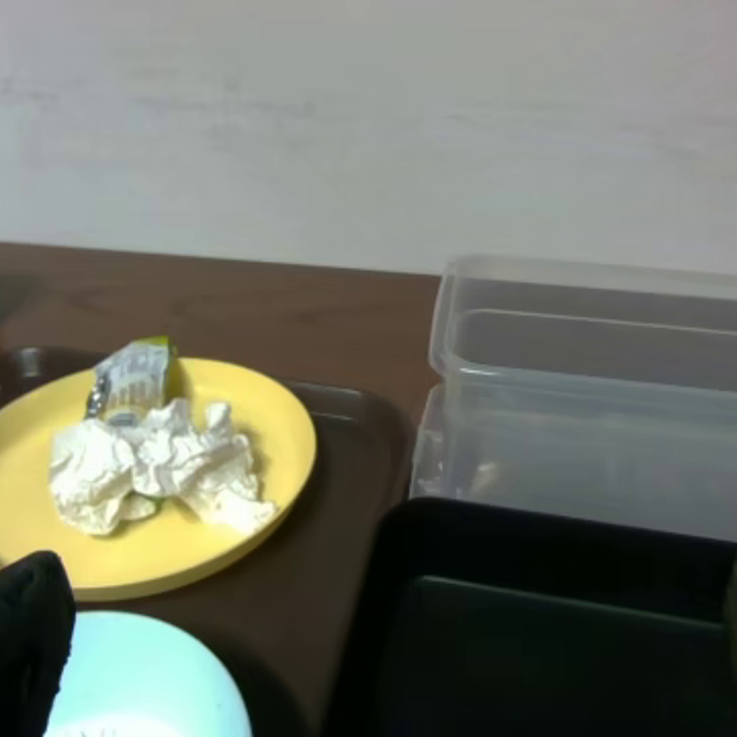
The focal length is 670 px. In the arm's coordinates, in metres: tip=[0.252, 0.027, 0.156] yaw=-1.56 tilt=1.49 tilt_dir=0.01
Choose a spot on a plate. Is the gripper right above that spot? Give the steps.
Plate: pixel (166, 551)
Spot straight below the gripper: below the picture
Error right in the picture ≈ -0.103 m
Error up in the picture ≈ 0.162 m
Picture right, in the arm's axes = (cos(yaw), sin(yaw)) = (cos(-1.56), sin(-1.56)) = (0.011, -1.000)
Picture up, in the arm's axes = (-sin(yaw), cos(yaw)) = (1.000, 0.011)
Move = error right × picture right + error up × picture up = -0.103 × (0.011, -1.000) + 0.162 × (1.000, 0.011) = (0.161, 0.105) m
Goal = tip + move = (0.252, 0.027) + (0.161, 0.105) = (0.413, 0.132) m
Length of the move = √(0.161² + 0.105²) = 0.192 m
Lined up (within 0.02 m)? 0.192 ≥ 0.02, so no
